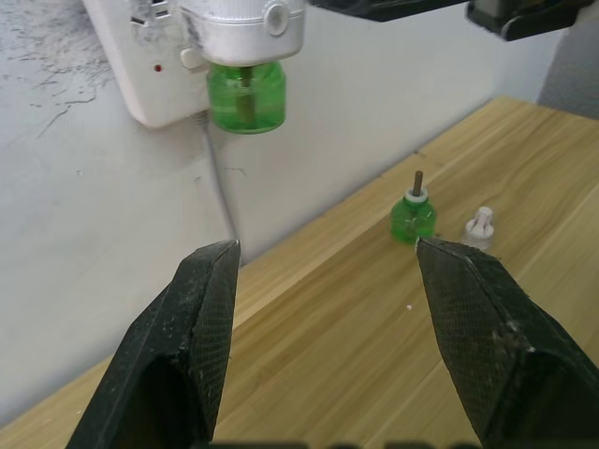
Q1. how far between the white cap located at (479, 231) and the translucent green bottle located at (246, 94)
(in inches) Spell it out.
A1. eleven inches

Q2. Does a 0.73 inches opening suffice to grasp the translucent green bottle located at (246, 94) across its width?
A2. no

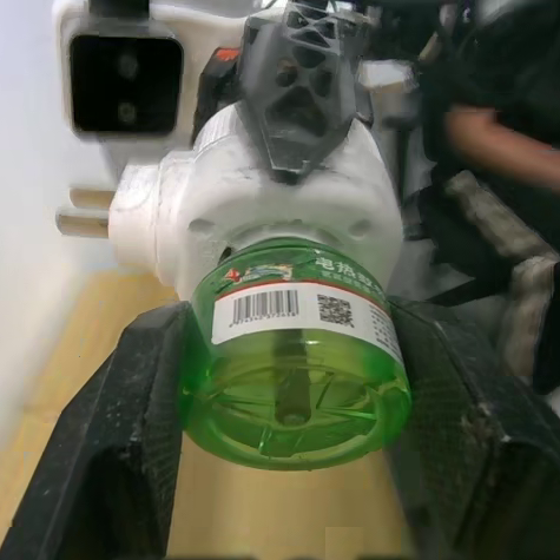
Q3. Does a 0.69 inches opening suffice to grasp the green bottle across its width?
A3. no

